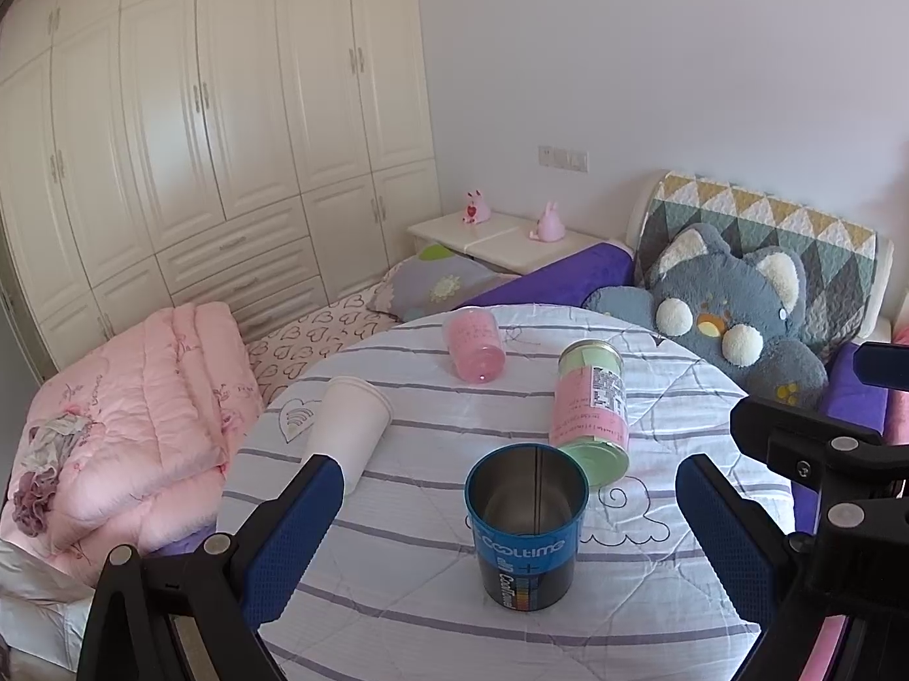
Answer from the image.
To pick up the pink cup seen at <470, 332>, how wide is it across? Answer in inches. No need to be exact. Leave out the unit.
2
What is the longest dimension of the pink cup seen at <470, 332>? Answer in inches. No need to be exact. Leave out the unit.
3
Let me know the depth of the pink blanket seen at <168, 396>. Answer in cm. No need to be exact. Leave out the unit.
71
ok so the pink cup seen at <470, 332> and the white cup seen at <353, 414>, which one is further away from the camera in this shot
pink cup
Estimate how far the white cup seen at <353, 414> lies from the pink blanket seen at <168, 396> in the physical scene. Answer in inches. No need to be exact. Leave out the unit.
31
